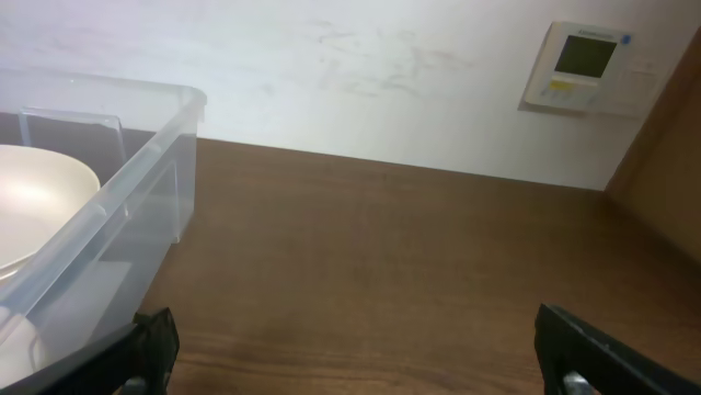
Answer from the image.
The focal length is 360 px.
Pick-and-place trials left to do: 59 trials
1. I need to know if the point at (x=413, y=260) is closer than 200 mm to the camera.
no
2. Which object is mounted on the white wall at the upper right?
A panel with a dark screen
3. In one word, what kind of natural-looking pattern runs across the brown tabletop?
Woodgrain
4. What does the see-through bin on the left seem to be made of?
It seems to be made of clear plastic.
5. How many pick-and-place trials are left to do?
There are 59 trials left to do.
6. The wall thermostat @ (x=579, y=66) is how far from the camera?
547 mm
